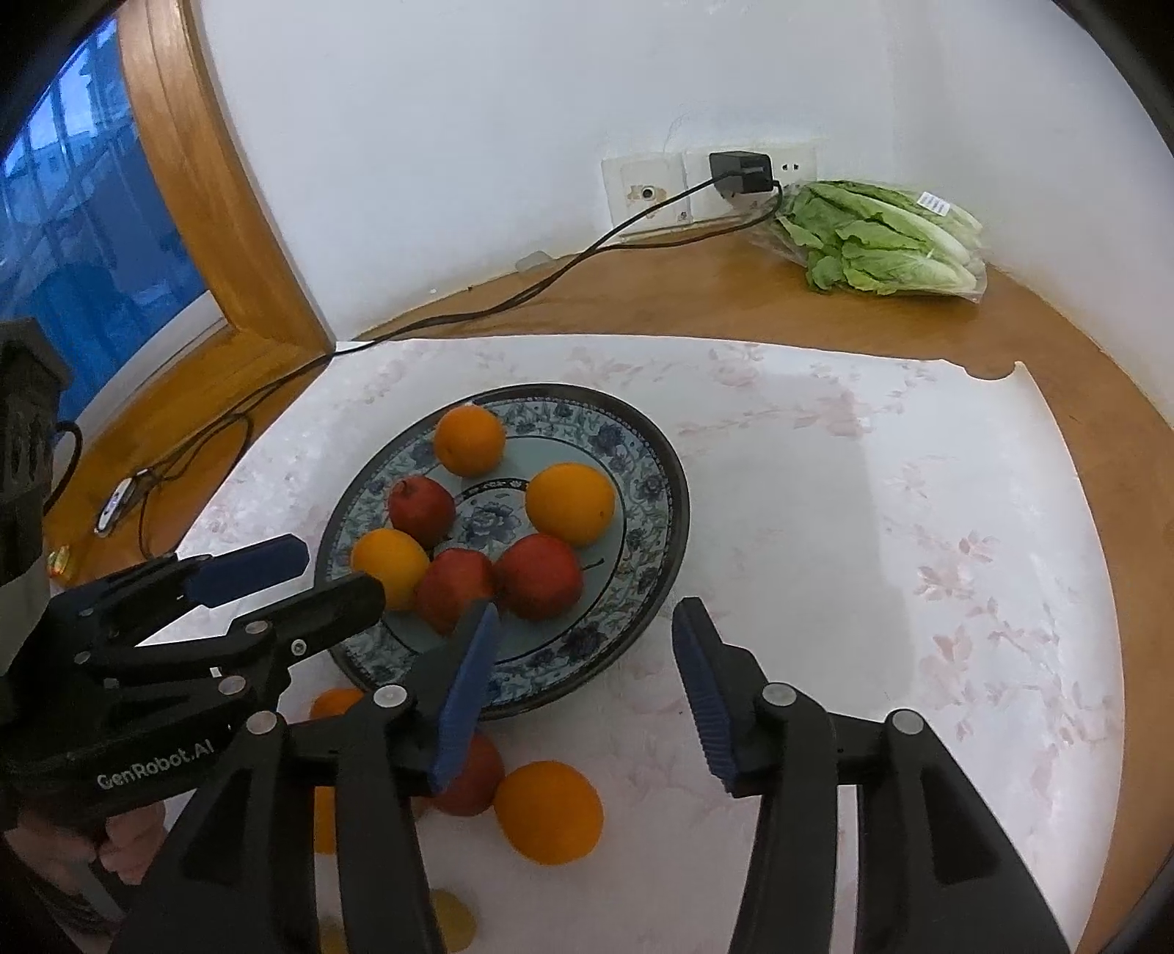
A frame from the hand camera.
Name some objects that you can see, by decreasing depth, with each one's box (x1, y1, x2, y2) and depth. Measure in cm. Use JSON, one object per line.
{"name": "white wall socket", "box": [602, 153, 692, 235], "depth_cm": 38.8}
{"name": "white wall socket", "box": [683, 141, 817, 222], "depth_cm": 38.5}
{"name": "black power adapter", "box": [710, 150, 773, 200], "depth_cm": 33.2}
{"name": "bagged green lettuce", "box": [760, 180, 986, 302], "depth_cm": 27.1}
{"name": "orange fruit", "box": [434, 404, 506, 478], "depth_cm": 20.4}
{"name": "blue floral plate", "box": [316, 384, 689, 718], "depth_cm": 16.9}
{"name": "orange fruit", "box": [525, 462, 616, 547], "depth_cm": 16.7}
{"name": "red apple", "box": [415, 548, 494, 636], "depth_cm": 15.4}
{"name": "red apple", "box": [494, 534, 583, 621], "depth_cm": 14.9}
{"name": "orange fruit", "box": [309, 687, 364, 720], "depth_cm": 13.1}
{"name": "red apple", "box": [431, 731, 505, 817], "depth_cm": 11.2}
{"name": "orange fruit", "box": [494, 761, 604, 865], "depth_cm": 10.3}

